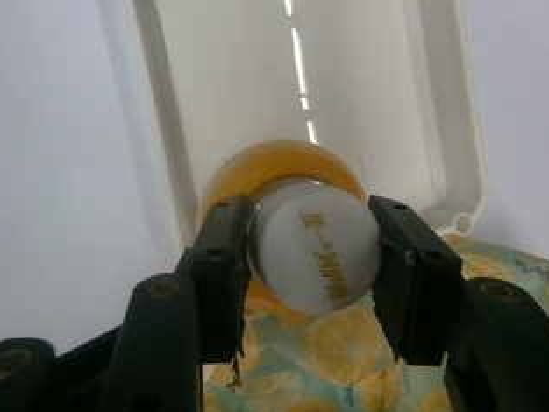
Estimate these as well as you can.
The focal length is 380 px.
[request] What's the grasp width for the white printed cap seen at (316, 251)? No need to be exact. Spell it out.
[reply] Three centimetres
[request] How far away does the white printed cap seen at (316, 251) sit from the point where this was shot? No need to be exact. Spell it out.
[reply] Nine centimetres
